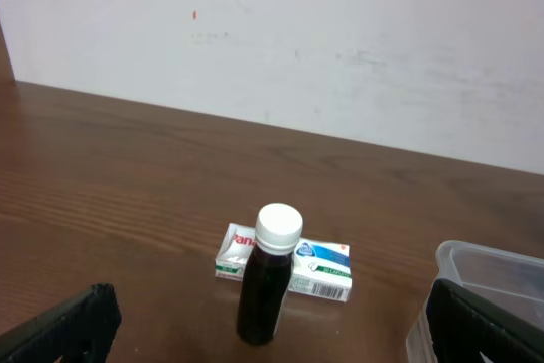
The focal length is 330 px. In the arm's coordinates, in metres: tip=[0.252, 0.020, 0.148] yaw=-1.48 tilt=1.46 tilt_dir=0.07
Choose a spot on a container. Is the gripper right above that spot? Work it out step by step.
Container: pixel (535, 286)
Spot straight below the gripper: below the image
Error right in the image ~ 0.222 m
Error up in the image ~ 0.102 m
Image right, in the arm's axes = (cos(yaw), sin(yaw)) = (cos(-1.48), sin(-1.48)) = (0.091, -0.996)
Image up, in the arm's axes = (-sin(yaw), cos(yaw)) = (0.996, 0.091)
Move = error right * image right + error up * image up = 0.222 * (0.091, -0.996) + 0.102 * (0.996, 0.091) = (0.122, -0.212) m
Goal = tip + move = (0.252, 0.020) + (0.122, -0.212) = (0.374, -0.192) m
Distance to move = sqrt(0.122**2 + (-0.212)**2) = 0.245 m
Lined up (within 0.02 m)? 0.245 >= 0.02, so no
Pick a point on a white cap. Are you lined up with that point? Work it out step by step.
White cap: pixel (279, 222)
Spot straight below the gripper: below the image
Error right in the image ~ 0.019 m
Error up in the image ~ 0.101 m
Image right, in the arm's axes = (cos(yaw), sin(yaw)) = (cos(-1.48), sin(-1.48)) = (0.091, -0.996)
Image up, in the arm's axes = (-sin(yaw), cos(yaw)) = (0.996, 0.091)
Move = error right * image right + error up * image up = 0.019 * (0.091, -0.996) + 0.101 * (0.996, 0.091) = (0.102, -0.010) m
Goal = tip + move = (0.252, 0.020) + (0.102, -0.010) = (0.354, 0.010) m
Distance to move = sqrt(0.102**2 + (-0.010)**2) = 0.102 m
Lined up (within 0.02 m)? 0.102 >= 0.02, so no
